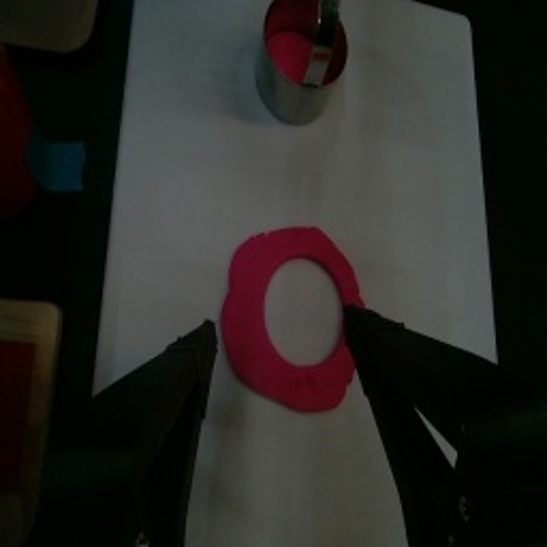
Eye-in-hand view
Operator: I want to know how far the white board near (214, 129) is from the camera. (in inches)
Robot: 9.9 inches
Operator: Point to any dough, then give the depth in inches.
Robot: (291, 381), 9.1 inches
